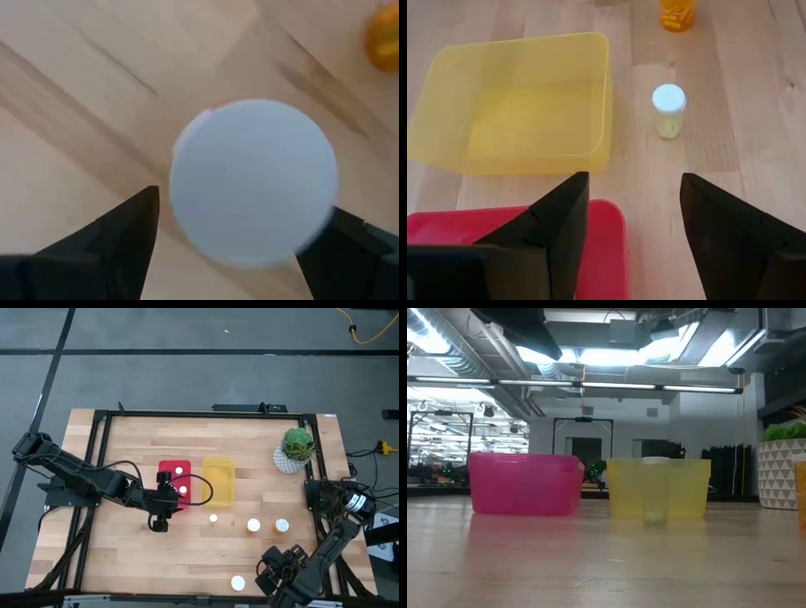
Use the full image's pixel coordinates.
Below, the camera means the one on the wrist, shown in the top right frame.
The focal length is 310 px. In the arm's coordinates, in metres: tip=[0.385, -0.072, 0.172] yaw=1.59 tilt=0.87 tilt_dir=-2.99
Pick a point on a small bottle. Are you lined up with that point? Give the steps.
Small bottle: at (668, 109)
Spot straight below the gripper: (654, 257)
Gap right in the image ~ 0.022 m
Gap up in the image ~ 0.105 m
Image right, in the arm's axes = (cos(yaw), sin(yaw)) = (cos(1.59), sin(1.59)) = (-0.019, 1.000)
Image up, in the arm's axes = (-sin(yaw), cos(yaw)) = (-1.000, -0.019)
Move = gap right * image right + gap up * image up = 0.022 * (-0.019, 1.000) + 0.105 * (-1.000, -0.019) = (-0.105, 0.020) m
New position = tip + move = (0.385, -0.072) + (-0.105, 0.020) = (0.280, -0.052) m
Length of the move = sqrt((-0.105)**2 + 0.020**2) = 0.107 m
Lined up (within 0.02 m)? 0.107 >= 0.02, so no
